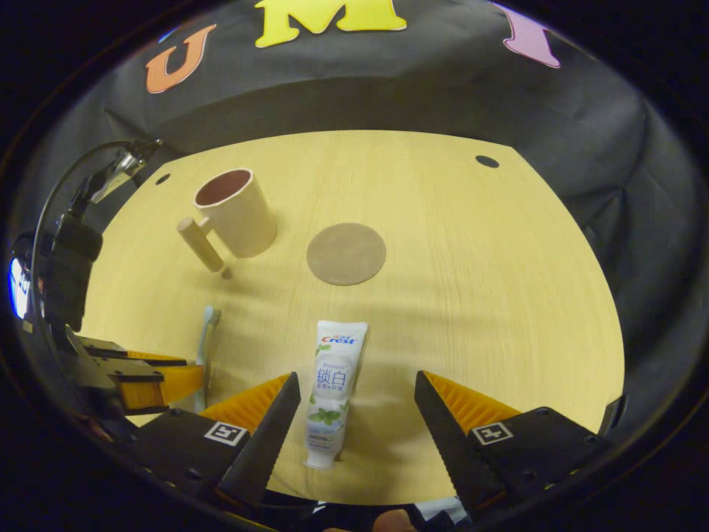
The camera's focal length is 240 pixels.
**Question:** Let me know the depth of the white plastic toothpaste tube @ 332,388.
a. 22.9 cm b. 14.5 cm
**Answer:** b

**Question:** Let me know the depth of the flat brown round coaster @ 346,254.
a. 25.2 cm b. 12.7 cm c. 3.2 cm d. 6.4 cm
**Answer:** a

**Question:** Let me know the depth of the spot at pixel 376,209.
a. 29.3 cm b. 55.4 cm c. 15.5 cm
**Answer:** a

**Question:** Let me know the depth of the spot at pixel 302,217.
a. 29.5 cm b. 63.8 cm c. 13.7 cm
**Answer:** a

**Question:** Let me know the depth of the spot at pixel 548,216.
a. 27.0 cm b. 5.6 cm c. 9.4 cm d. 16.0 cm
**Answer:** a

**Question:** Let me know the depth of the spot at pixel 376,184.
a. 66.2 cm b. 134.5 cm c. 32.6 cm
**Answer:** c

